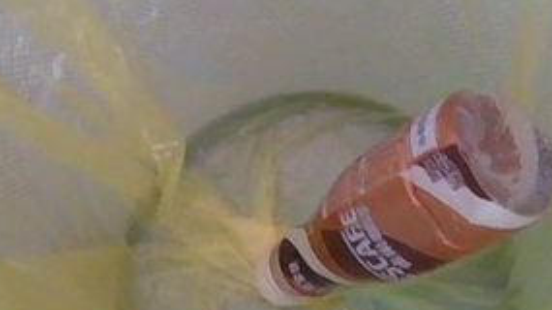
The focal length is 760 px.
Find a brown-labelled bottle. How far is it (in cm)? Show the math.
Location: (417, 200)
Opposite edges: (363, 155), (435, 268)
Size in the image = √((435 - 363)² + (268 - 155)²) = 134 px
Physical size ≈ 5.5 cm
Distance from the camera = focal length · physical size / size in the image = 760 · 5.5 / 134 = 31.2 cm
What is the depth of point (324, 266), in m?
0.357
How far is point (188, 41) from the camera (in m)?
0.366
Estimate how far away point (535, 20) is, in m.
0.264
